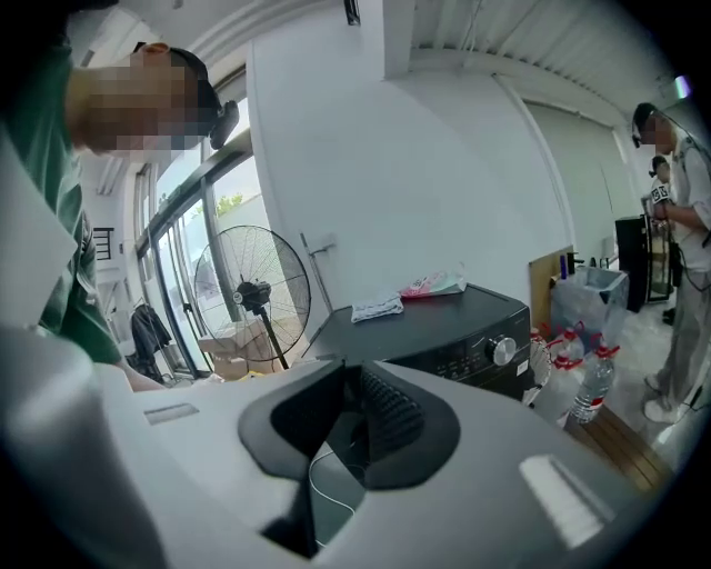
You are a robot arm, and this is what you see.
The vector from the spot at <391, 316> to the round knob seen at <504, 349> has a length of 32.0 cm.
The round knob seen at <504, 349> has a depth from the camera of 25.1 cm.
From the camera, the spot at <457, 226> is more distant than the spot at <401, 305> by 40.1 cm.
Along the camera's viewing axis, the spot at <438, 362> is 28.6 cm out.
